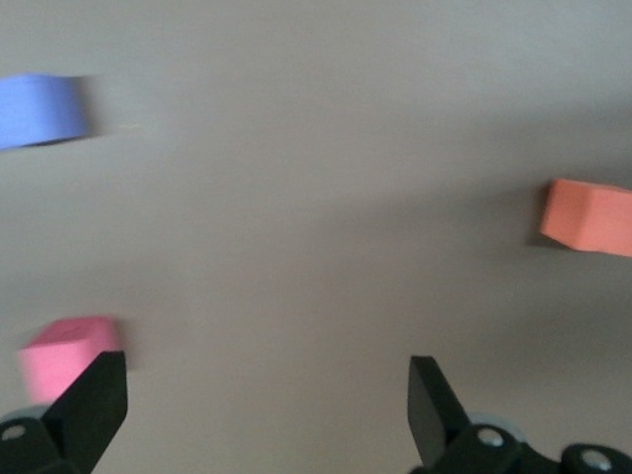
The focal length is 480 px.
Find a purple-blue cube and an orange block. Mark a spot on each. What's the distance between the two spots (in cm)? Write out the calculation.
Purple-blue cube: at (26, 109), depth ~ 41.6 cm
Orange block: at (589, 217), depth ~ 44.0 cm
Gap in the image plane ~ 51.6 cm
Depth gap = 44.0 - 41.6 = 2.4 cm
Distance = sqrt(gap in the image plane**2 + depth gap**2) = sqrt(51.6**2 + 2.4**2) = 51.7 cm
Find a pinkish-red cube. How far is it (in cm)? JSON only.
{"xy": [53, 359], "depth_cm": 46.4}
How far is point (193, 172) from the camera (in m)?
0.487
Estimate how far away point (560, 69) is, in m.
0.470
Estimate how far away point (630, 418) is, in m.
0.545
